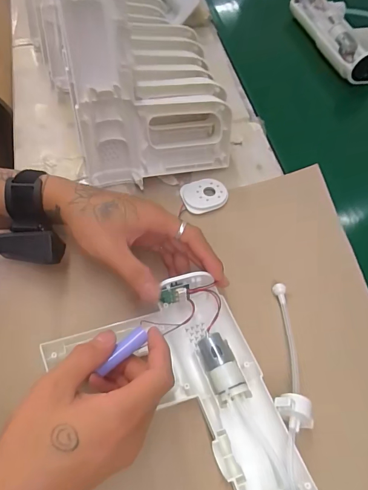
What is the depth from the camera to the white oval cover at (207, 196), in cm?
44.3
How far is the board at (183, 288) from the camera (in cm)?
34.8
